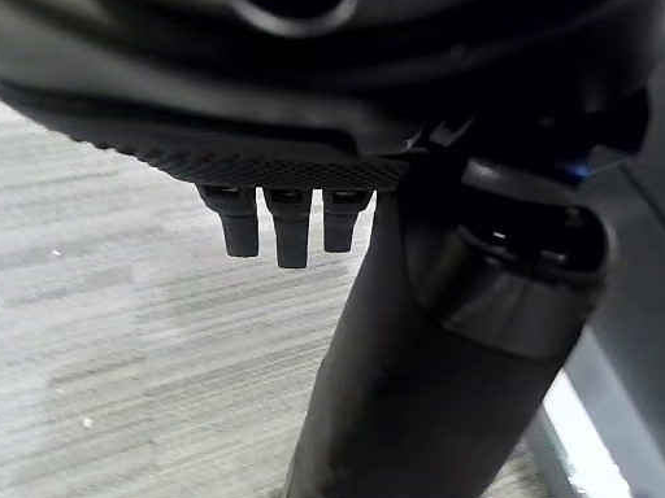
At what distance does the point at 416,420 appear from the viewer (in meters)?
0.059

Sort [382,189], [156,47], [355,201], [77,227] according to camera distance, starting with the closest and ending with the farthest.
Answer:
[156,47]
[382,189]
[355,201]
[77,227]

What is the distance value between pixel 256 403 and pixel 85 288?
28.5 centimetres

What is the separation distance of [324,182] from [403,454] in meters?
0.052

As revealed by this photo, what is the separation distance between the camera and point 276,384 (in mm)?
523

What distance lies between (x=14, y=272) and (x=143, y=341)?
20.3 centimetres

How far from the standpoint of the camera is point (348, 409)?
0.067 meters

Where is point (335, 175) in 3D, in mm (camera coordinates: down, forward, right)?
(-14, 76, 1)

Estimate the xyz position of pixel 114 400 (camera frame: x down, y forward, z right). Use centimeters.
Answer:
(18.8, 48.3, -27.0)

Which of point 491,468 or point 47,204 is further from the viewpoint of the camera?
point 47,204

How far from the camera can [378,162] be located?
68 millimetres

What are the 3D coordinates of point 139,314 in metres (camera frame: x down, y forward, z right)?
(0.091, 0.537, -0.264)

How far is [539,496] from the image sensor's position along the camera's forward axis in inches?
19.97

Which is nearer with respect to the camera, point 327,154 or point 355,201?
point 327,154

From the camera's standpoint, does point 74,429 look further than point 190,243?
No

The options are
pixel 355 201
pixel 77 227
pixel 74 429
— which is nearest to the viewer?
pixel 355 201

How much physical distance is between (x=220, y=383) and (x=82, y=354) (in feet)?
0.581

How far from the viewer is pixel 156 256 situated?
1.906 ft

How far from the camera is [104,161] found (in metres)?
0.644

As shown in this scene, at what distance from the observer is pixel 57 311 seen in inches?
20.49

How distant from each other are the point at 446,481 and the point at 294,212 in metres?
0.099

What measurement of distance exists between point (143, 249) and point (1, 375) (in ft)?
0.734

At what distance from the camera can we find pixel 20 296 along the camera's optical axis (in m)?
0.522
